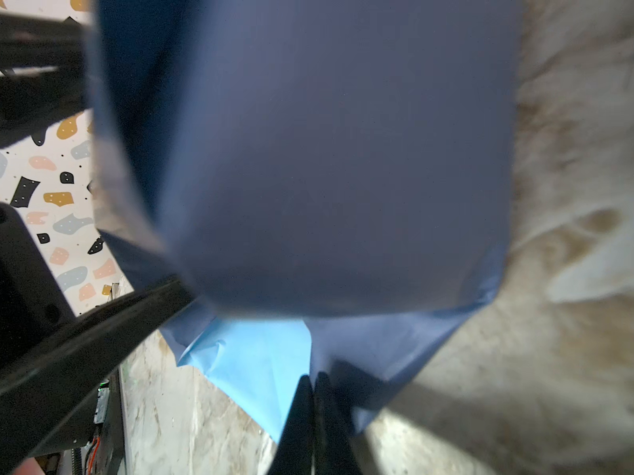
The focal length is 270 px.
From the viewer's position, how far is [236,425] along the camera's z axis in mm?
137

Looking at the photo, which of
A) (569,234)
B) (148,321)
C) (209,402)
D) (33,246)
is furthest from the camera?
(209,402)

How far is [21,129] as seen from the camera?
0.097 m

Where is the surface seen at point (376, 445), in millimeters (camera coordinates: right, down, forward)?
(18, 60, 83)

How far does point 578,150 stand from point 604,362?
4.4 centimetres

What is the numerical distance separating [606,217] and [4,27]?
0.145 m

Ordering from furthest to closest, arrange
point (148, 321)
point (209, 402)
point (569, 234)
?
point (209, 402)
point (148, 321)
point (569, 234)

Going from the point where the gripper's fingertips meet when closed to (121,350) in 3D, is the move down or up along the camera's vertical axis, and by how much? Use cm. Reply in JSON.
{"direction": "up", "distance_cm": 1.9}

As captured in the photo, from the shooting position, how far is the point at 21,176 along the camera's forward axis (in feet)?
1.518

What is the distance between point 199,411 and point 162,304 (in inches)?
4.69

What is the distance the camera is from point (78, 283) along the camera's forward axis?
0.543 metres

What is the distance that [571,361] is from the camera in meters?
0.057

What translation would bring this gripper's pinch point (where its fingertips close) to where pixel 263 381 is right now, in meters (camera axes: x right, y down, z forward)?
(-0.023, 0.014, 0.031)

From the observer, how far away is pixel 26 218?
478mm

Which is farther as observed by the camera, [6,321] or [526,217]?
[6,321]

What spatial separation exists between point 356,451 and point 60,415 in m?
0.084

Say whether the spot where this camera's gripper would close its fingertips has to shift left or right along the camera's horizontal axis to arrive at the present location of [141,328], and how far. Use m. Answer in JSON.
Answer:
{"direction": "left", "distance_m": 0.051}

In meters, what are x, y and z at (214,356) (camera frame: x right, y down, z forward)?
(-0.060, 0.065, 0.154)

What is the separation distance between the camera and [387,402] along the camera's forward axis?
0.269 feet

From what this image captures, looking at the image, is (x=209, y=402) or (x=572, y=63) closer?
(x=572, y=63)

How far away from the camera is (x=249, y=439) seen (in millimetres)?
127

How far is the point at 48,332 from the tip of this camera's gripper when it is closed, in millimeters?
101

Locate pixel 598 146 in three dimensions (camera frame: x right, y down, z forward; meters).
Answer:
(0.064, -0.019, 0.061)

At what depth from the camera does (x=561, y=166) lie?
0.213ft

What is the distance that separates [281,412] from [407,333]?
0.068 metres

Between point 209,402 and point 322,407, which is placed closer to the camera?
point 322,407

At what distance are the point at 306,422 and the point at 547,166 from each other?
3.42 inches
